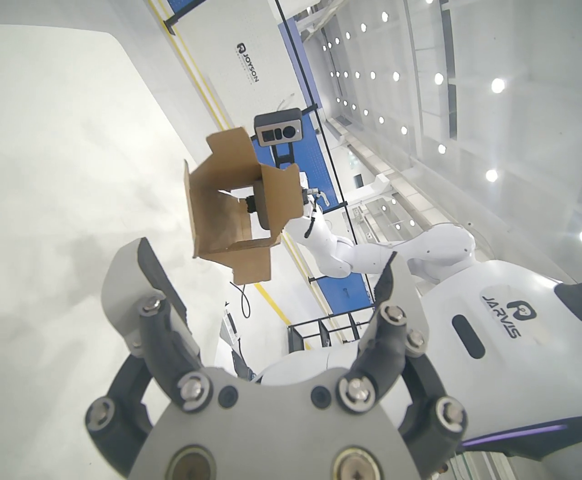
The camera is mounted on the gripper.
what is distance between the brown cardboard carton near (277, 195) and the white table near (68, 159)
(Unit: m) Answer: 0.31 meters
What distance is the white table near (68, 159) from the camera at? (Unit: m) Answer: 0.28 meters
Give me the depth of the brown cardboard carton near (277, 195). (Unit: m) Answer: 0.18 meters
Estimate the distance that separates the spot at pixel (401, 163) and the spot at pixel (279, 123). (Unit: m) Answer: 6.26 meters
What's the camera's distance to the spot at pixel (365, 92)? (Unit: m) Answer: 5.41 meters
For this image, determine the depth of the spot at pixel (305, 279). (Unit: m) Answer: 4.32 meters
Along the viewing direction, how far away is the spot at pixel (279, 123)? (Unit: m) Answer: 0.29 meters
